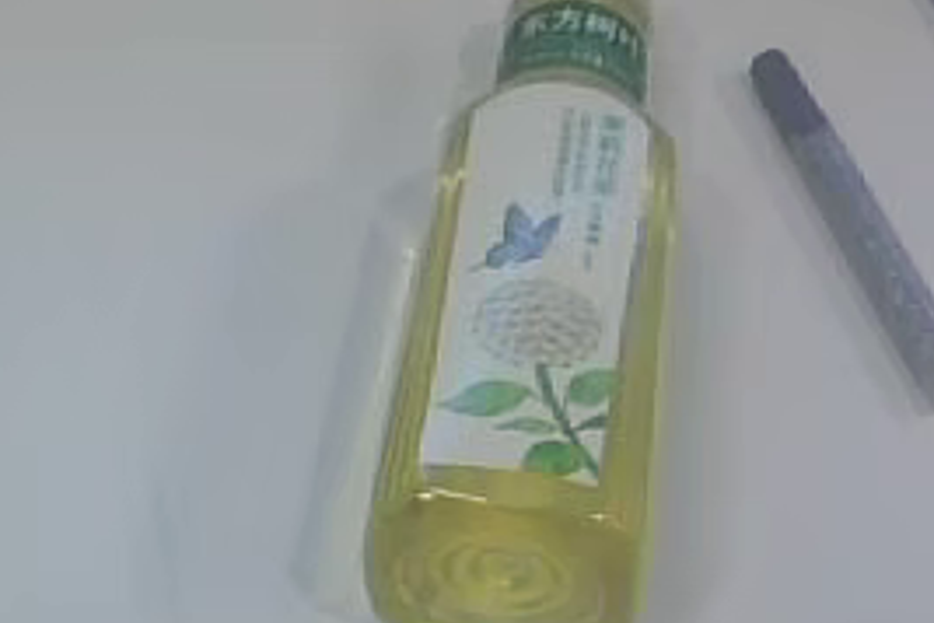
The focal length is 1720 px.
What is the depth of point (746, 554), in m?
0.41
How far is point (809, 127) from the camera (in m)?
0.49
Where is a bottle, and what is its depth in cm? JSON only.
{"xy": [519, 442], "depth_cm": 35.6}
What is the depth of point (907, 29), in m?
0.54
